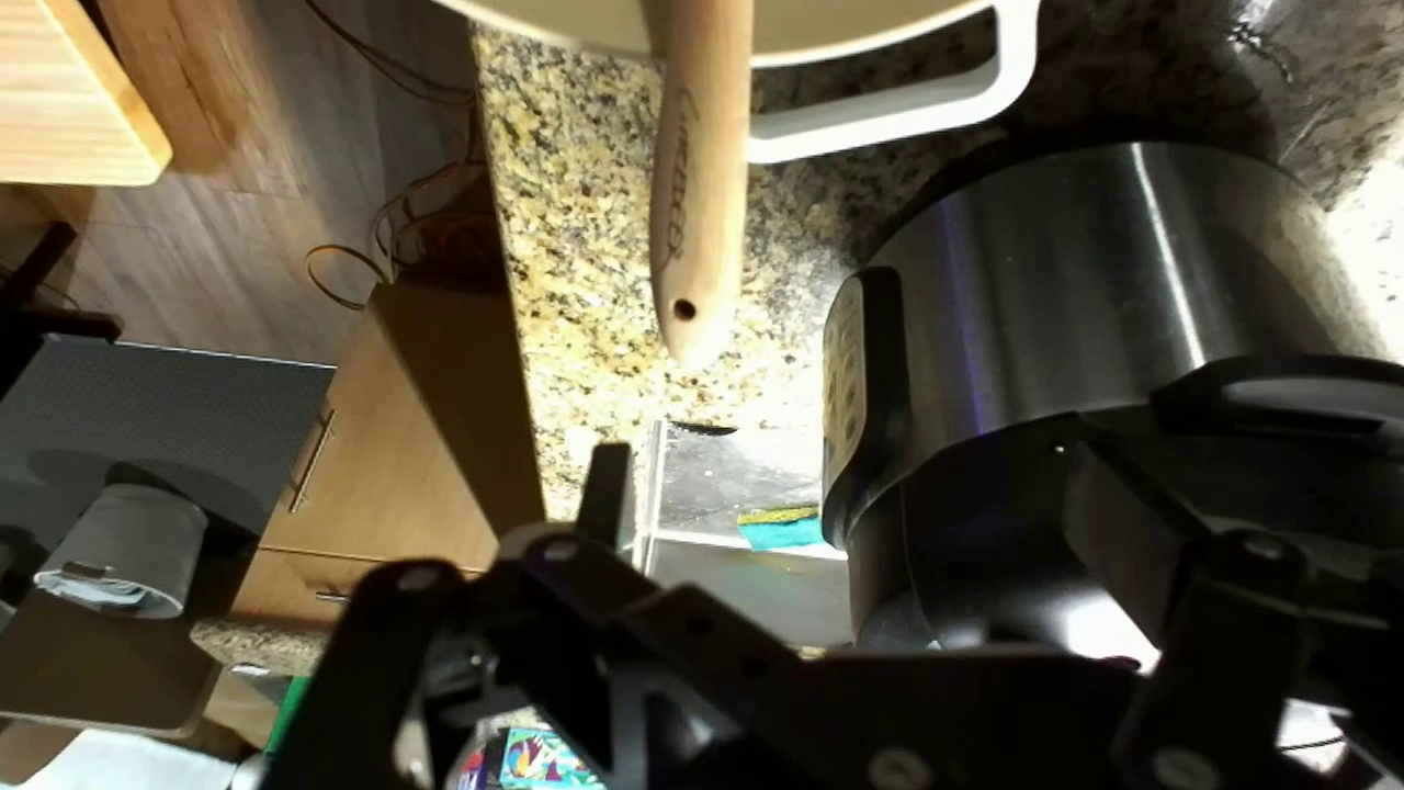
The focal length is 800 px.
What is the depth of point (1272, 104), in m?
0.372
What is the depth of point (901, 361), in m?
0.351
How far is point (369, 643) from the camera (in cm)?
9.5
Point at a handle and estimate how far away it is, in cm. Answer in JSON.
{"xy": [699, 146], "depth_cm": 17.9}
